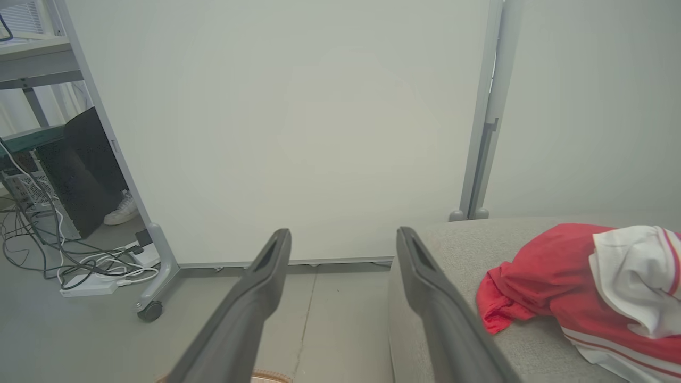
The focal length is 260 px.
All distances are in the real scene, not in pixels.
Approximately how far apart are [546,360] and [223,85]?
78.1cm

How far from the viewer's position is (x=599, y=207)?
77.1 cm

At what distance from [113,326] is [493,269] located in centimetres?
104.0

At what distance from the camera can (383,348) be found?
2.192 feet

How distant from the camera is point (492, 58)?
2.001ft

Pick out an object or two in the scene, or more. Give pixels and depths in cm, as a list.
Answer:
- seat (457, 244): 43.9 cm

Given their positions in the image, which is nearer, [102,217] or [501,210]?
[501,210]

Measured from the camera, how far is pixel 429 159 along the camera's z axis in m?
0.724

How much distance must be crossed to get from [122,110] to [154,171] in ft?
0.568

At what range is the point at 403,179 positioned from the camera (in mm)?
752

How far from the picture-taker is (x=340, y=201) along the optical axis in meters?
0.788

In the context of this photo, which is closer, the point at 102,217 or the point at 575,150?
the point at 575,150

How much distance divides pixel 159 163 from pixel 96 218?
100.6 centimetres

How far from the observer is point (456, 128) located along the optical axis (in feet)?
2.247

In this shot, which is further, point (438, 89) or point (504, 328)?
point (438, 89)

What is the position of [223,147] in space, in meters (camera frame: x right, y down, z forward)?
(-0.324, -0.180, 0.712)

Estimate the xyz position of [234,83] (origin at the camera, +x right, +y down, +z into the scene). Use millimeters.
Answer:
(-262, -319, 638)

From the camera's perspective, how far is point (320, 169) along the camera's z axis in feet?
2.432
